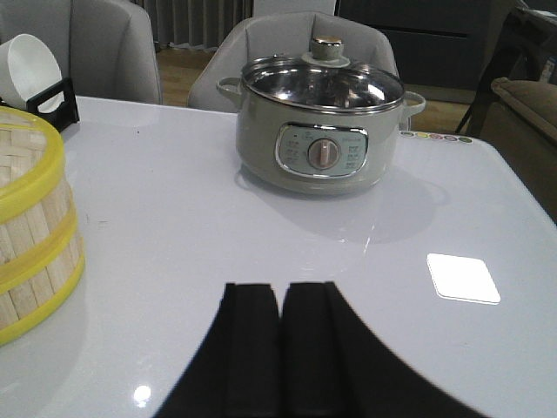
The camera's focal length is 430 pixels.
Report the depth value at the surface at (356, 146). (Unit: cm) A rough figure will do. Format: JSON -> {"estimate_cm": 56}
Report the depth value at the surface at (147, 80). (Unit: cm) A rough figure will do. Format: JSON -> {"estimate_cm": 87}
Report the depth value at the surface at (547, 218). (Unit: cm) A rough figure will do. Format: JSON -> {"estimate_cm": 63}
